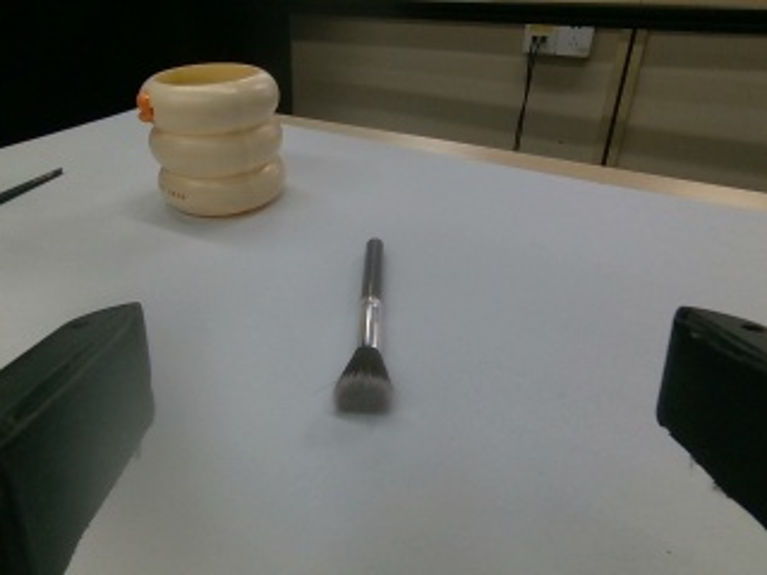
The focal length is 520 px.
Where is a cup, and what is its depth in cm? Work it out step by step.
Position in the image: (212, 137)
Edge pixels: (149, 147), (280, 133)
Span in the image = sqrt((280 - 149)^2 + (147 - 133)^2) = 132 px
True span ≈ 9.8 cm
Depth = focal length * true span / span in the image = 520 * 9.8 / 132 = 38.6 cm
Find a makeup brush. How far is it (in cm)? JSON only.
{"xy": [370, 324], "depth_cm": 27.4}
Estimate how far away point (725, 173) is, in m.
1.31
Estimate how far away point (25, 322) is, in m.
0.30
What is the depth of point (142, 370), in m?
0.09
